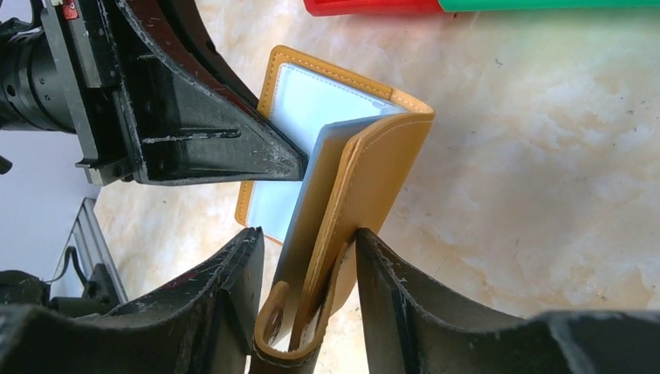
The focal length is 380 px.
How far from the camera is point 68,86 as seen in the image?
0.165 meters

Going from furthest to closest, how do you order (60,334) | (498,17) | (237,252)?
(498,17) → (237,252) → (60,334)

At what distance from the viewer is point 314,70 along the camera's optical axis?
16.6 centimetres

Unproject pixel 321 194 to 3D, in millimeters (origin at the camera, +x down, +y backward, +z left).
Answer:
(2, -125, 3)

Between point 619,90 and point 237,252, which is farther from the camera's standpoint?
point 619,90

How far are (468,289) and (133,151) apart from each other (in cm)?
18.0

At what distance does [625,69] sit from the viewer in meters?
0.167

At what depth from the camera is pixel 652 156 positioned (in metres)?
0.154

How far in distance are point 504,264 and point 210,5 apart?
486 mm

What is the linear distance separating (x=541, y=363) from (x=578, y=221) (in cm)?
16.1

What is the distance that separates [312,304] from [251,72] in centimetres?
31.0

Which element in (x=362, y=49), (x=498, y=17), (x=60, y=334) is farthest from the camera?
(x=362, y=49)

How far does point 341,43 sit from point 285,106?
0.147 metres

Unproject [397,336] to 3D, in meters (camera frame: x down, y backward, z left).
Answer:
(0.027, -0.070, -0.012)

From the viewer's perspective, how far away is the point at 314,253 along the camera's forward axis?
0.125 metres

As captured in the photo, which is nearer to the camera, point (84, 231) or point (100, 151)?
point (100, 151)

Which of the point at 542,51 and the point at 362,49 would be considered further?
the point at 362,49

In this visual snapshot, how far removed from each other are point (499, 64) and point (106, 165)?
0.209 metres

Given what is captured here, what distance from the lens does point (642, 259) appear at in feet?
0.490

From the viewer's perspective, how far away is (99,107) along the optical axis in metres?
0.178

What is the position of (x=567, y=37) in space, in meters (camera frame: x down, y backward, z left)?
(-0.073, -0.186, -0.116)

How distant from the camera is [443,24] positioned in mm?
238

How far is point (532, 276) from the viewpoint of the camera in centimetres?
17.3
